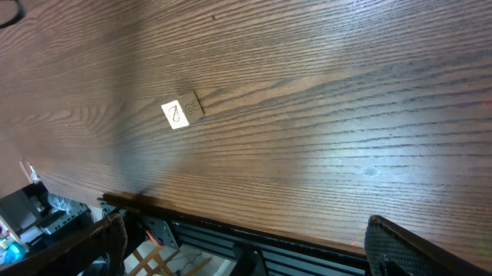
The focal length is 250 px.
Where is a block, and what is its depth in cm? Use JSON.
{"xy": [183, 111], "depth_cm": 26.9}
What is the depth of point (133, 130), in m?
0.392
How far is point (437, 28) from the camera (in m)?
0.157
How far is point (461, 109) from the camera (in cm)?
17.0
